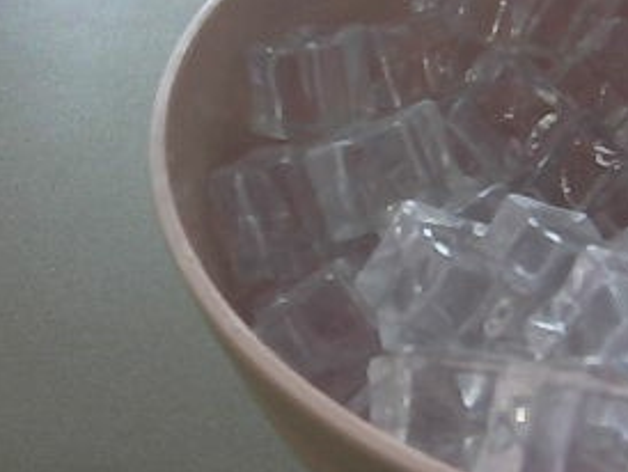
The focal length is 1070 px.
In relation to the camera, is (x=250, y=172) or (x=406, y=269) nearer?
(x=406, y=269)

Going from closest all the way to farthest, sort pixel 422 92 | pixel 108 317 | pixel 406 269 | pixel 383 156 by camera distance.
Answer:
pixel 406 269 → pixel 383 156 → pixel 422 92 → pixel 108 317

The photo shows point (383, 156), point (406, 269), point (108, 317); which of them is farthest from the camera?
point (108, 317)

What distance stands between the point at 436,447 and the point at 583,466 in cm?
2.2

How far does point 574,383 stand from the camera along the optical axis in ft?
0.51

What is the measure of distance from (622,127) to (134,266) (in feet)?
0.47

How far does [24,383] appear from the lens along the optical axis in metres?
0.28

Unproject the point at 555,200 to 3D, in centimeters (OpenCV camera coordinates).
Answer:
(5.6, -0.8, 24.5)

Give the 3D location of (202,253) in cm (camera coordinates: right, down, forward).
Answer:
(-1.9, 0.3, 18.6)

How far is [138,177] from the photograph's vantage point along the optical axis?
0.34 meters

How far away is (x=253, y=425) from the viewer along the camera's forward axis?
264 millimetres

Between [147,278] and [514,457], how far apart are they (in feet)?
0.57

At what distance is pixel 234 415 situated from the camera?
0.874 ft

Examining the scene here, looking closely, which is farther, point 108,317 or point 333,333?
point 108,317

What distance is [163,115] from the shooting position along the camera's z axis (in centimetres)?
19.9

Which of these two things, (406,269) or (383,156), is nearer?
(406,269)

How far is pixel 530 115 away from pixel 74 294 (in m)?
0.14

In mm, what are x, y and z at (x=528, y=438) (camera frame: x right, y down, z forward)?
(31, 29, 153)

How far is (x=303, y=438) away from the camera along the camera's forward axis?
0.16 metres

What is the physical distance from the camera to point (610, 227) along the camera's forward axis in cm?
24.4

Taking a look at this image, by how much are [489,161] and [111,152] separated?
0.15 metres

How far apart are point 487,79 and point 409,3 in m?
0.03

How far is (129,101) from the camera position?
37.1 centimetres
